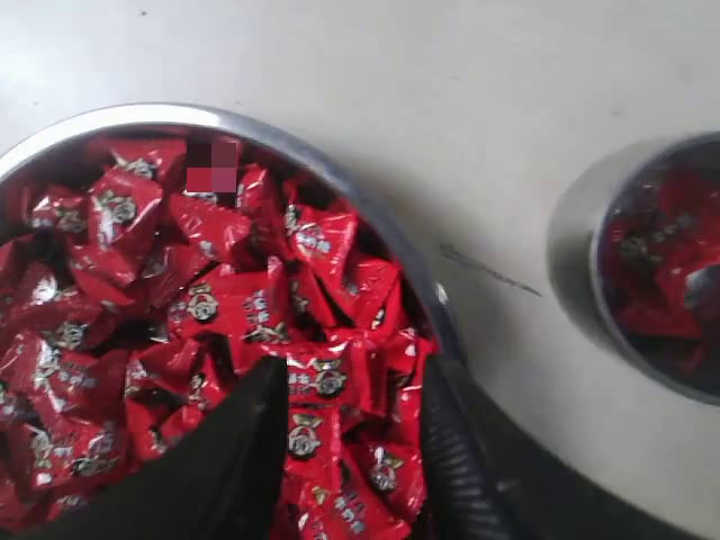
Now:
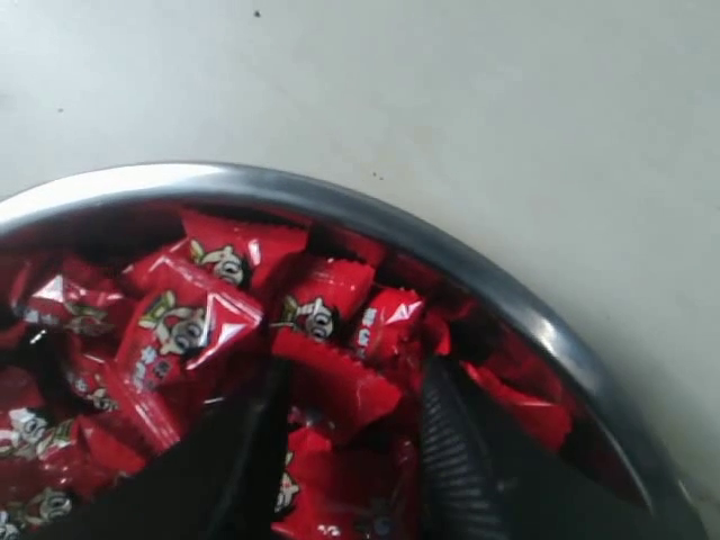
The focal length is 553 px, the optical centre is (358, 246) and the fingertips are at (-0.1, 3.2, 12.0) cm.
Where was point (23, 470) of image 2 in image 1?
[46, 310]
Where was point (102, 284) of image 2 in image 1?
[72, 194]
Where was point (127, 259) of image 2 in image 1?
[89, 182]
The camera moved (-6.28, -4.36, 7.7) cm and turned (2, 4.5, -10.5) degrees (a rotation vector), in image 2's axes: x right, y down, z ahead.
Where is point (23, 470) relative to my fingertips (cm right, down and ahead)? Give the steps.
In image 1: (46, 310)
Lens distortion: small
With the camera's turn undone = (46, 310) rotated by (-2, -4.5, 10.5) degrees = (-24, 268)
Disparity in y = 268 - 470 = -202 px
Pixels from centre = 268 - 246 = 22 px
Depth = (focal length * move down - pixels from centre * move ahead) / disparity = (553 * (-4.36) - 22 * 7.7) / (-202) = (-2411.08 - 169.4) / (-202) = -2580.48 / (-202) = 12.8 cm
Right of the camera = (x - centre x) * depth / focal length = (23 - 358) * 12.8 / 553 = -7.8 cm
Down from the camera = (y - centre y) * depth / focal length = (470 - 246) * 12.8 / 553 = 5.2 cm
Offset = (right, down, depth) - fingertips = (-7.8, 5.2, 12.8) - (-0.1, 3.2, 12.0) = (-7.7, 2.0, 0.8) cm
If I closed now, would that point be between the fingertips? no
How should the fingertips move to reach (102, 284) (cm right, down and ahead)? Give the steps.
In image 1: (72, 194)
Lens distortion: small
With the camera's turn undone = (72, 194) rotated by (-2, -4.5, 10.5) degrees = (30, 154)
Disparity in y = 154 - 284 = -130 px
Pixels from centre = 154 - 246 = -92 px
Depth = (focal length * move down - pixels from centre * move ahead) / disparity = (553 * (-4.36) - (-92) * 7.7) / (-130) = (-2411.08 - (-708.4)) / (-130) = -1702.68 / (-130) = 13.1 cm
Right of the camera = (x - centre x) * depth / focal length = (102 - 358) * 13.1 / 553 = -6.1 cm
Down from the camera = (y - centre y) * depth / focal length = (284 - 246) * 13.1 / 553 = 0.9 cm
Offset = (right, down, depth) - fingertips = (-6.1, 0.9, 13.1) - (-0.1, 3.2, 12.0) = (-6.0, -2.3, 1.1) cm
If I closed now, would that point be between the fingertips? no
